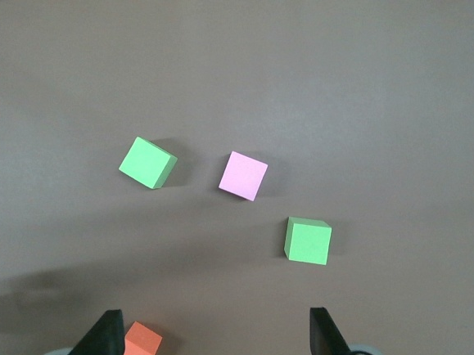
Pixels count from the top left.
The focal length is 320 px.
the pale pink block at pixel (245,172) grasp width (centimetres):
6
the red block at pixel (142,341) depth from viewpoint (centimetres):
54
point-to-point distance the red block at pixel (142,341)–the pale pink block at pixel (245,172) (centimetres):
34
